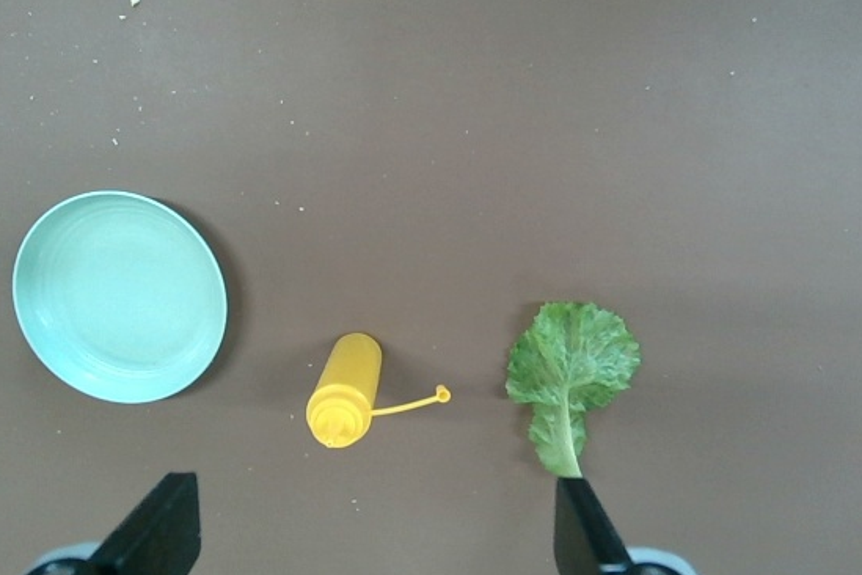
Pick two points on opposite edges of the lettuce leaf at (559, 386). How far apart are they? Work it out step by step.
True span ≈ 14.1 cm
Edges: (531, 440), (602, 308)
Span in the image = √((602 - 531)² + (440 - 308)²) = 150 px
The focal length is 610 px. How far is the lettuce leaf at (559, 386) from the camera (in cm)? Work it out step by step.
Depth = focal length · true span / span in the image = 610 · 14.1 / 150 = 57.3 cm
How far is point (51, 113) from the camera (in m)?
0.546
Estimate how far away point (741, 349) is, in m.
0.563
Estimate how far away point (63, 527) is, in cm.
62.3
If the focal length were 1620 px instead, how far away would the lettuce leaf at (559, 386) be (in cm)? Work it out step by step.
Depth = focal length · true span / span in the image = 1620 · 14.1 / 150 = 152.3 cm
